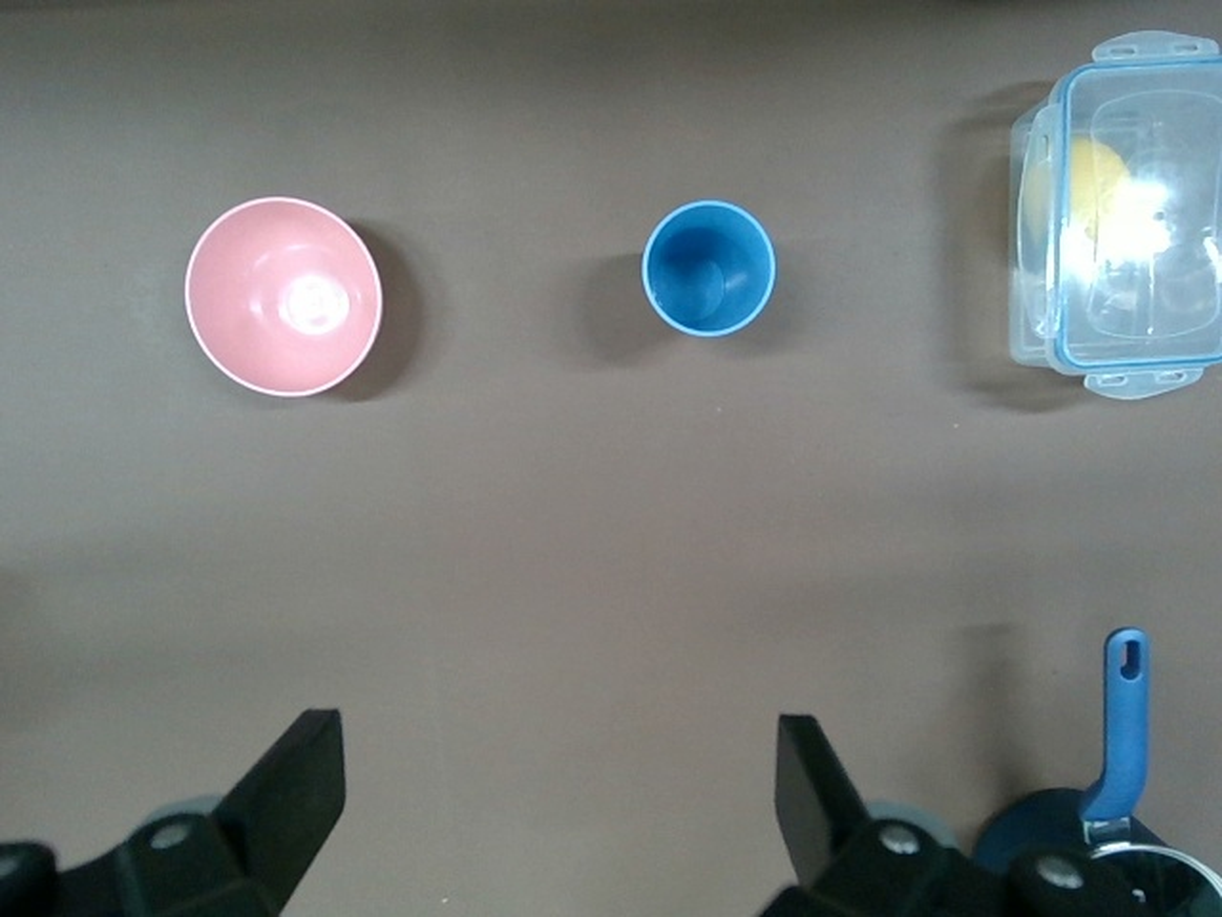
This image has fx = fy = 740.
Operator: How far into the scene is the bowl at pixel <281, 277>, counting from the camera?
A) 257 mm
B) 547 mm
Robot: B
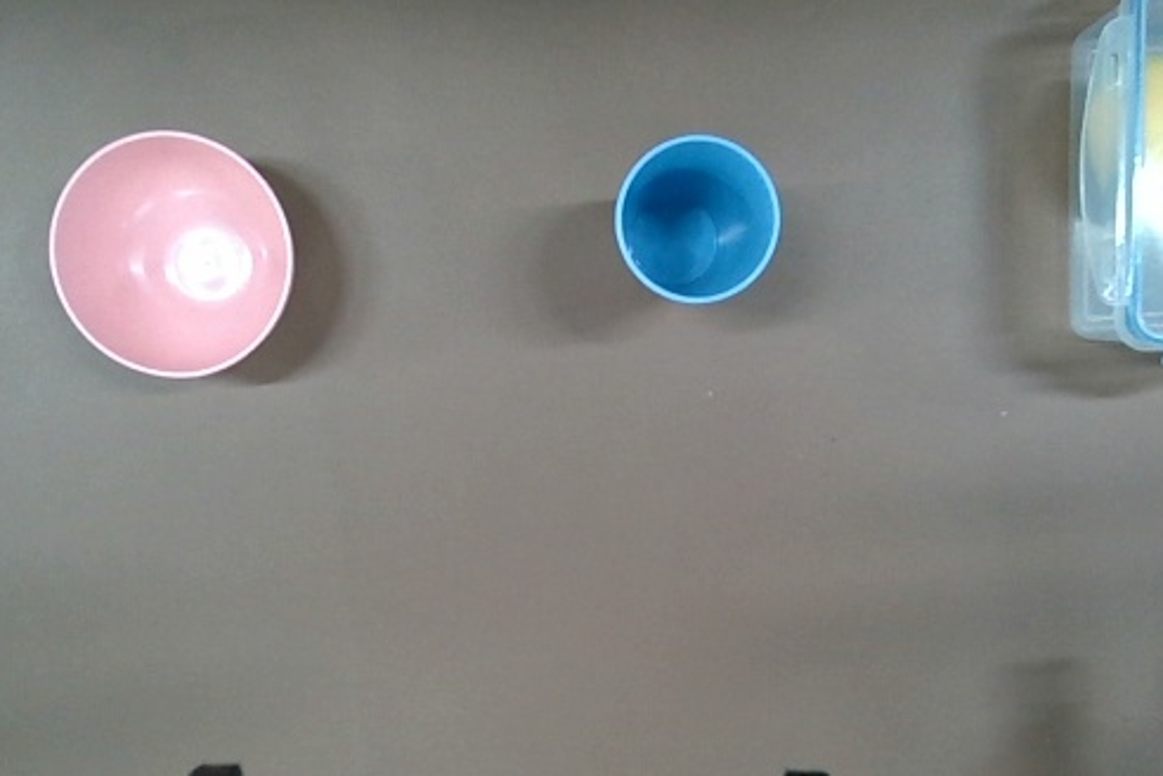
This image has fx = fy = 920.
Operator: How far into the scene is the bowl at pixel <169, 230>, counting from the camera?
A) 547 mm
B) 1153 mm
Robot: A
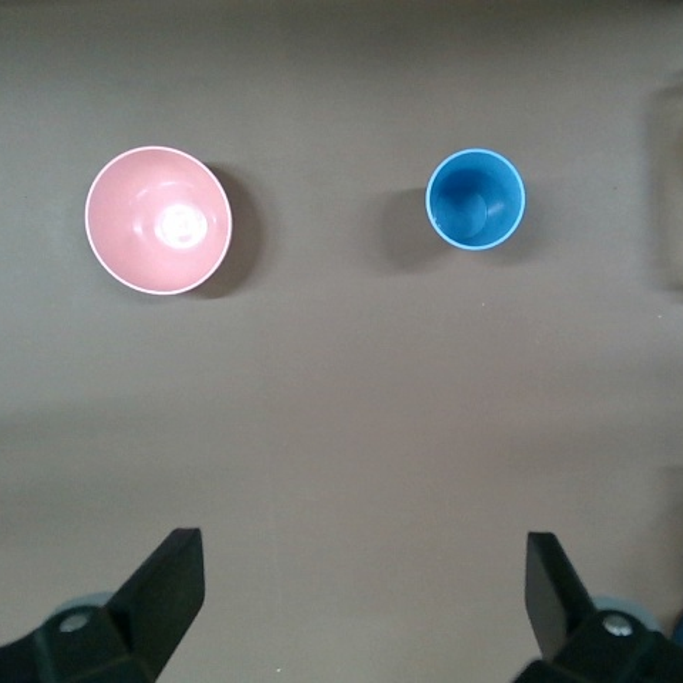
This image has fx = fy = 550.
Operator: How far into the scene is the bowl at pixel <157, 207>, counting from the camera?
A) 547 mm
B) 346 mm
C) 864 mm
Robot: A
